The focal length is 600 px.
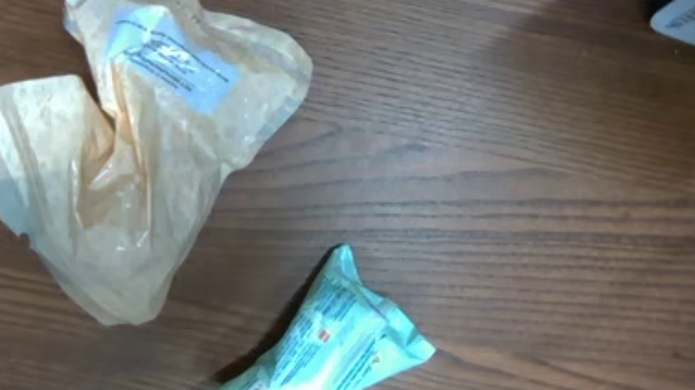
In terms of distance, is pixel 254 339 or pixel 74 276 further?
pixel 254 339

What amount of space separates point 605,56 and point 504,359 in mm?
205

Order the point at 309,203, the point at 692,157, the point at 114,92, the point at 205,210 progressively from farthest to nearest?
the point at 692,157, the point at 309,203, the point at 205,210, the point at 114,92

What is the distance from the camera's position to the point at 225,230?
366 mm

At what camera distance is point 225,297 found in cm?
36.6

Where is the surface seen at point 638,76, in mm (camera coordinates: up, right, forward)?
(76, 186, 398)

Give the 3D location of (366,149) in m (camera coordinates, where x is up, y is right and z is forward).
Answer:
(0.028, 0.011, 0.376)

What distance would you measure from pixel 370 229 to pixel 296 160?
0.206 feet

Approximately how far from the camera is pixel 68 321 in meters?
0.355

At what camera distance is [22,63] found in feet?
1.140

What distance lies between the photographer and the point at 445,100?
1.253 feet

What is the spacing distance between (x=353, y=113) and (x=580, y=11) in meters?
0.158

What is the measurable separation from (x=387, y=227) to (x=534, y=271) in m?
0.101

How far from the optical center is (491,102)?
15.18 inches

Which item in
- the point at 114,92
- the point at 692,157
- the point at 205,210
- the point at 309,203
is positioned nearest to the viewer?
the point at 114,92

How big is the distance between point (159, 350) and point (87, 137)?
5.73 inches

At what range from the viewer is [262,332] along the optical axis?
37.0cm

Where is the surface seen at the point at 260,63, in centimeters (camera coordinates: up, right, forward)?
(7.2, -4.9, 33.0)

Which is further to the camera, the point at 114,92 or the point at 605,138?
the point at 605,138

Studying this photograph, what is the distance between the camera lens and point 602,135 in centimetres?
39.6

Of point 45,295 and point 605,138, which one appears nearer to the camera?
point 45,295

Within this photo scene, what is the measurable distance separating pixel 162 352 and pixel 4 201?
0.131 metres

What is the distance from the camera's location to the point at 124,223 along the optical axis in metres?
0.308
